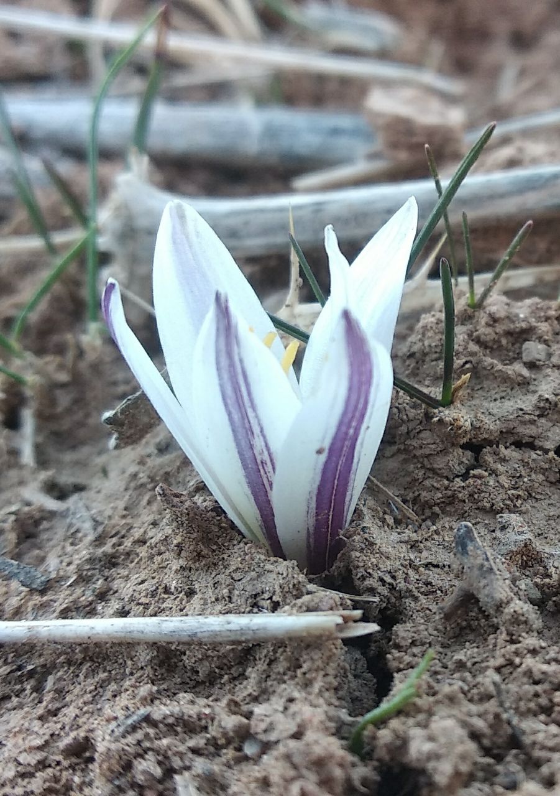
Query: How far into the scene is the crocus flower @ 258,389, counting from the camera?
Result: 9.9 centimetres
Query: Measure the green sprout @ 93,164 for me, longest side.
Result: 4.8 centimetres
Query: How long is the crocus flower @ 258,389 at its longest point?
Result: 3.8 centimetres
